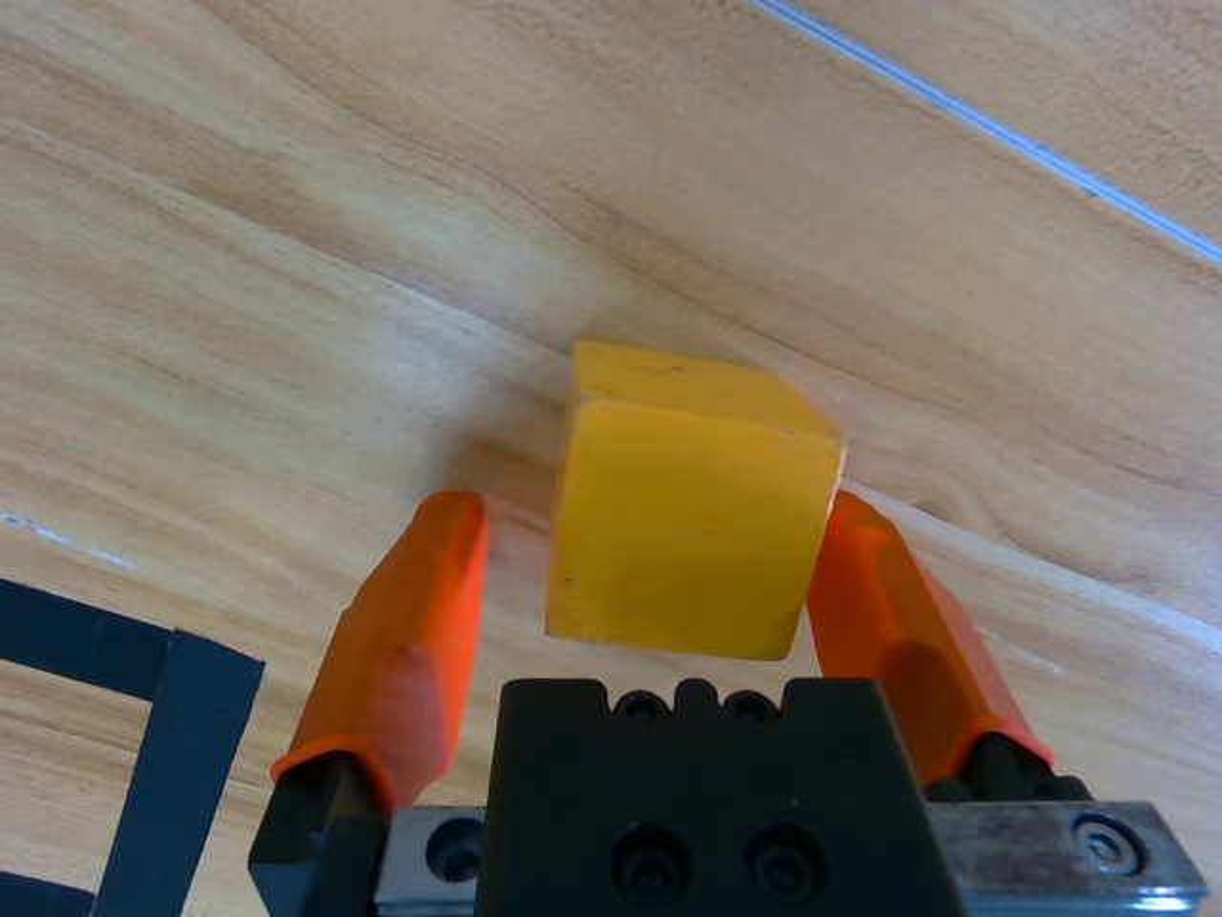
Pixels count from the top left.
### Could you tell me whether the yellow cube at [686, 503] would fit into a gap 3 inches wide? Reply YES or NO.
YES

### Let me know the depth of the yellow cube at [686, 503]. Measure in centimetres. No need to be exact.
11

